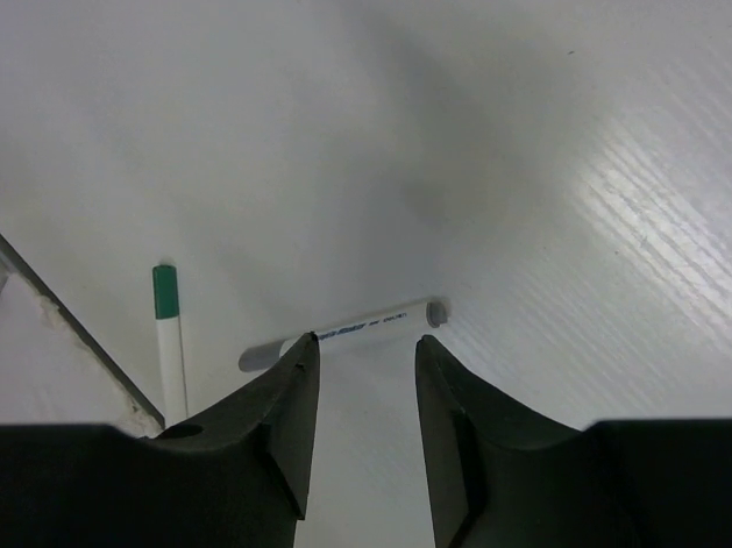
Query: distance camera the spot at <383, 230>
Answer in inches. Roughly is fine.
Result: 8
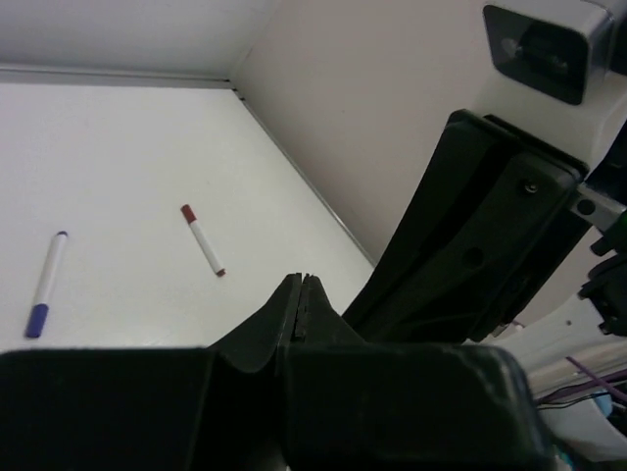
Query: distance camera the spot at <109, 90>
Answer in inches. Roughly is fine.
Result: 24
